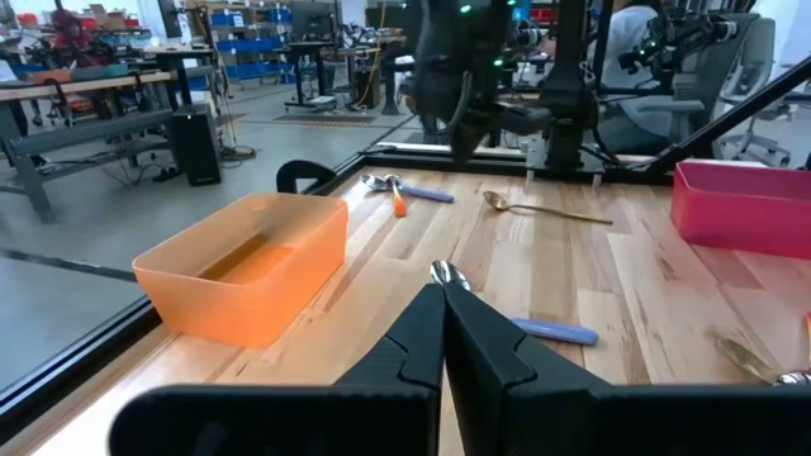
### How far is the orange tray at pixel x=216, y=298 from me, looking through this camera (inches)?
12.3 in

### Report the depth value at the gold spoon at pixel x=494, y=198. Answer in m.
0.601 m

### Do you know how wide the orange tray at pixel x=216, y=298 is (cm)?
19.2 cm

